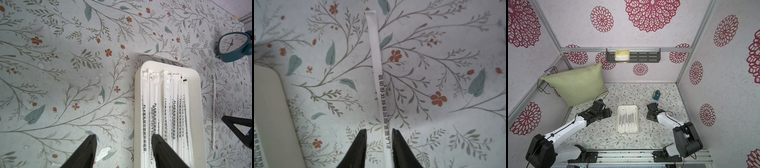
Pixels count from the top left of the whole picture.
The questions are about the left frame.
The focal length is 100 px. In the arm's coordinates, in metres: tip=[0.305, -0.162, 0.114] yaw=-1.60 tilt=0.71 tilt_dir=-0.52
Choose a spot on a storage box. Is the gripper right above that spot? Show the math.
Storage box: at (137, 104)
Where the gripper would land: (108, 119)
Gap right in the picture ≈ 0.060 m
Gap up in the picture ≈ 0.027 m
Picture right, in the arm's axes = (cos(yaw), sin(yaw)) = (cos(-1.60), sin(-1.60)) = (-0.029, -1.000)
Picture up, in the arm's axes = (-sin(yaw), cos(yaw)) = (1.000, -0.029)
Move = gap right × picture right + gap up × picture up = 0.060 × (-0.029, -1.000) + 0.027 × (1.000, -0.029) = (0.025, -0.061) m
Goal = tip + move = (0.305, -0.162) + (0.025, -0.061) = (0.330, -0.223) m
Length of the move = √(0.025² + (-0.061)²) = 0.066 m
Lined up (within 0.02 m)? 0.066 ≥ 0.02, so no
